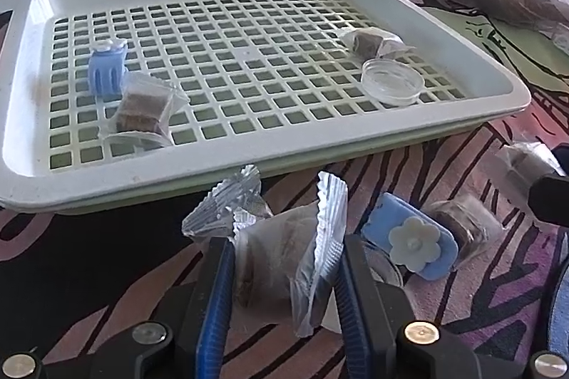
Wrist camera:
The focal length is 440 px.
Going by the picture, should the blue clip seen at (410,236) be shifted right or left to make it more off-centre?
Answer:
right
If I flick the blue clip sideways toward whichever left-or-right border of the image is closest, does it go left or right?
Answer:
right
